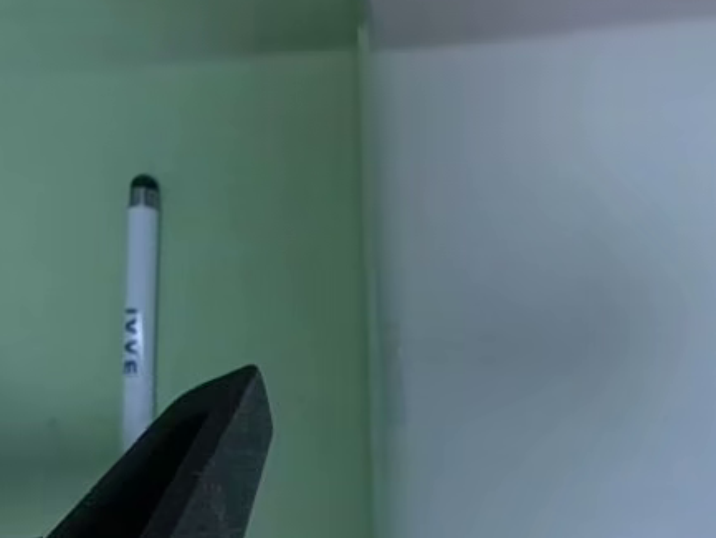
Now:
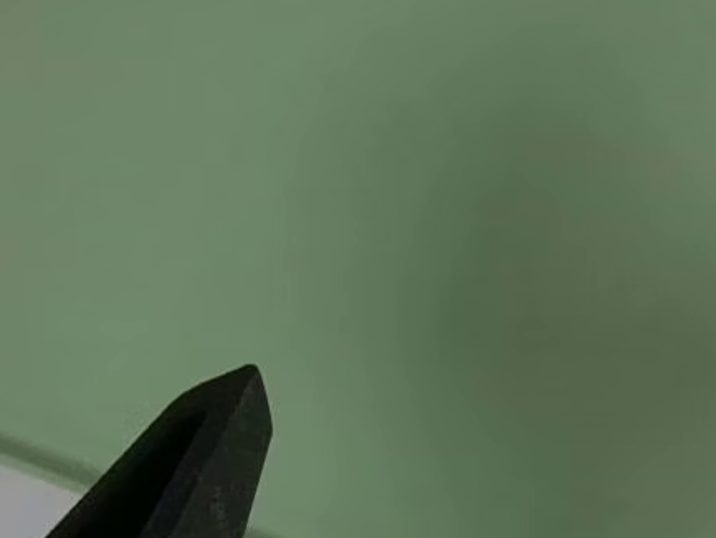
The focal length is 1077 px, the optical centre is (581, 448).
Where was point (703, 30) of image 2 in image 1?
[130, 122]
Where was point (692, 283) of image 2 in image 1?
[205, 379]
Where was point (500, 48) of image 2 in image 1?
out of view
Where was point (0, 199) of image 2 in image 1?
out of view
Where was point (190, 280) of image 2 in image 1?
out of view
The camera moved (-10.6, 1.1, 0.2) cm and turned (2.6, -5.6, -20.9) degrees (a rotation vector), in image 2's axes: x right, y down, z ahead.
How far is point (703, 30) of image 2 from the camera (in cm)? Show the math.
Same point in image 1: (130, 122)
Lens distortion: small
Corrected for the turn = (130, 122) rotated by (-2.6, 5.6, 20.9) degrees = (382, 68)
Shift in x = 382 − 703 = -321 px
Pixels from centre = 382 − 581 = -199 px
Depth = (focal length × move right − pixels from centre × move ahead) ÷ shift = (1077 × (-10.6) − (-199) × 0.2) ÷ (-321) = (-11416.2 − (-39.8)) ÷ (-321) = -11376.4 ÷ (-321) = 35.4 cm
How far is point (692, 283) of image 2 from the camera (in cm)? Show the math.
Same point in image 1: (205, 379)
Lens distortion: small
Corrected for the turn = (205, 379) rotated by (-2.6, 5.6, 20.9) degrees = (357, 321)
Shift in x = 357 − 692 = -335 px
Pixels from centre = 357 − 581 = -224 px
Depth = (focal length × move right − pixels from centre × move ahead) ÷ shift = (1077 × (-10.6) − (-224) × 0.2) ÷ (-335) = (-11416.2 − (-44.8)) ÷ (-335) = -11371.4 ÷ (-335) = 33.9 cm
